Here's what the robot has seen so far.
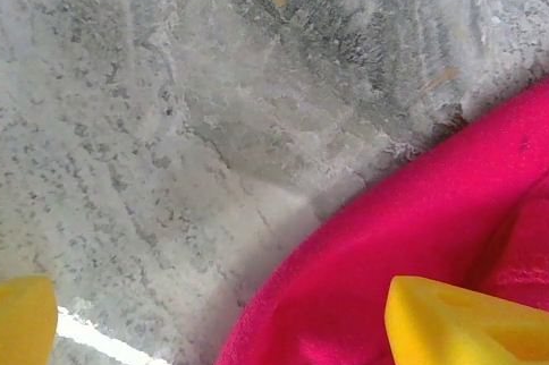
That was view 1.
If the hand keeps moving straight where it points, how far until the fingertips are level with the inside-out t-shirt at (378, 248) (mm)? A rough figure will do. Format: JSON {"result_mm": 21}
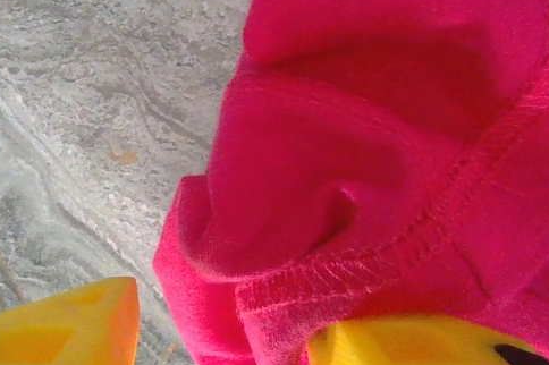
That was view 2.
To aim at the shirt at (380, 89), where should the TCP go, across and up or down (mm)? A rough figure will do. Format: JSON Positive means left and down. {"left_mm": -26, "down_mm": -47}
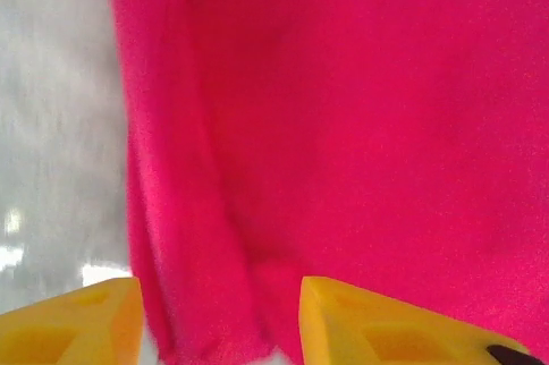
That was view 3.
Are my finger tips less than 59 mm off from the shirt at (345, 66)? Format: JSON {"result": false}
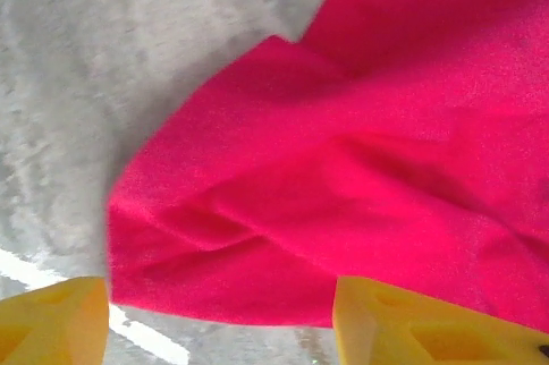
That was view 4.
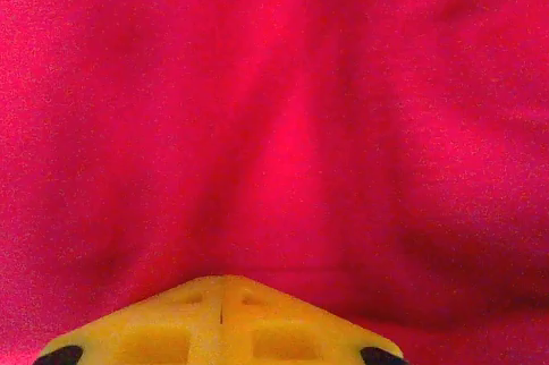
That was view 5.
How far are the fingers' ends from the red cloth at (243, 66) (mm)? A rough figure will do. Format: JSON {"result_mm": 49}
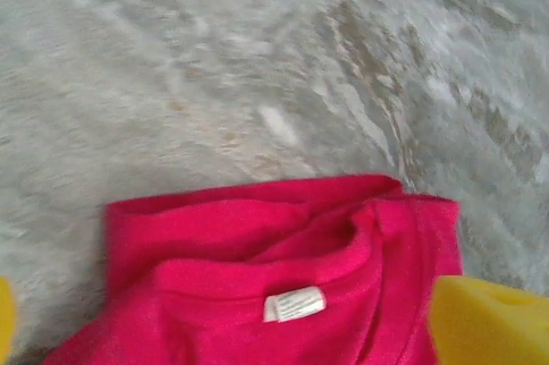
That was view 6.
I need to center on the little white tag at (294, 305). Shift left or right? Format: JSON {"result": "right"}
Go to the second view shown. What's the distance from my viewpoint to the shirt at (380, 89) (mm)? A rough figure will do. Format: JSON {"result_mm": 73}
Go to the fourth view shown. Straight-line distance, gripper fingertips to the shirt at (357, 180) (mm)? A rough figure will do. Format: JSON {"result_mm": 96}
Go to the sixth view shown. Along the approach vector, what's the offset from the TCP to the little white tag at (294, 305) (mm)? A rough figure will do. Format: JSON {"result_mm": 90}
